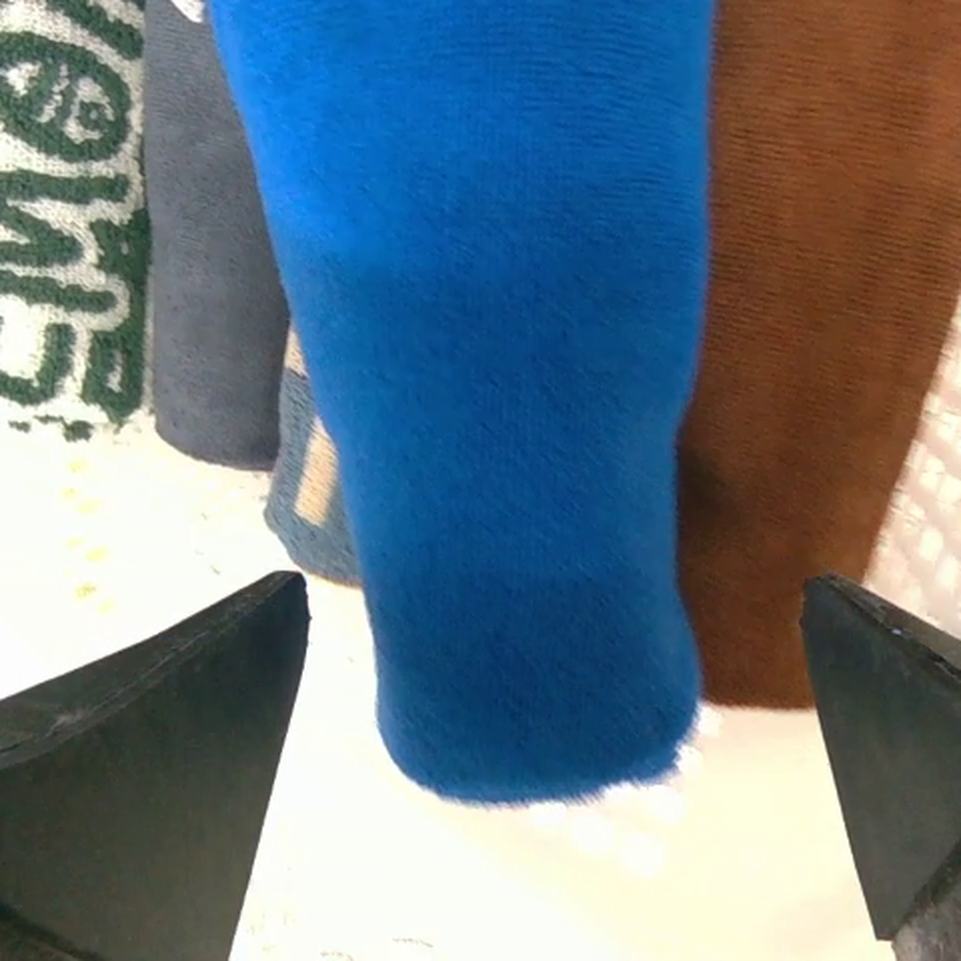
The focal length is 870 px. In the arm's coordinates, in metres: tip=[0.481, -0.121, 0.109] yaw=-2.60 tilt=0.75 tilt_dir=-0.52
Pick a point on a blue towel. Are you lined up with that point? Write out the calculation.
Blue towel: at (477, 131)
Going straight down, the gripper lands at: (558, 588)
Gap right in the picture ≈ -0.007 m
Gap up in the picture ≈ 0.073 m
Picture right, in the arm's axes = (cos(yaw), sin(yaw)) = (cos(-2.60), sin(-2.60)) = (-0.857, -0.516)
Picture up, in the arm's axes = (-sin(yaw), cos(yaw)) = (0.516, -0.857)
Move = gap right * picture right + gap up * picture up = -0.007 * (-0.857, -0.516) + 0.073 * (0.516, -0.857) = (0.044, -0.059) m
Target = tip + move = (0.481, -0.121) + (0.044, -0.059) = (0.525, -0.180) m
Length of the move = sqrt(0.044^2 + (-0.059)^2) = 0.074 m
Lined up (within 0.02 m)? 0.074 >= 0.02, so no
